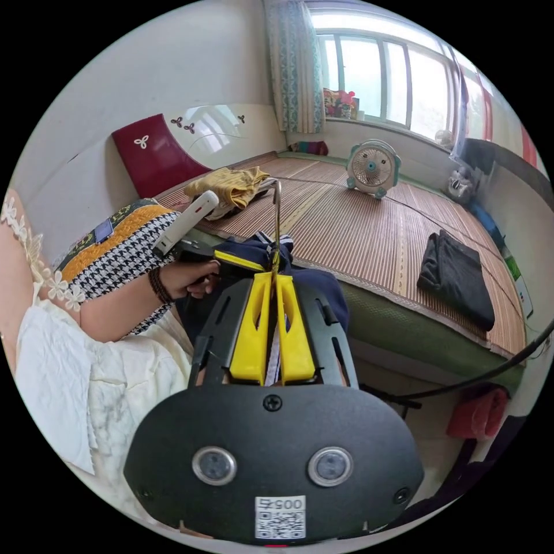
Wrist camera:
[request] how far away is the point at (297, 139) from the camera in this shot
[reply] 1576 mm
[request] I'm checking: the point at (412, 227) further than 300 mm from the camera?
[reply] yes
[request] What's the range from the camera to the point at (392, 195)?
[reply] 821 mm
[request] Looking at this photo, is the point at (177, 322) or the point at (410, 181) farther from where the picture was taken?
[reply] the point at (410, 181)
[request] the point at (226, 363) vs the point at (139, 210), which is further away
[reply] the point at (139, 210)
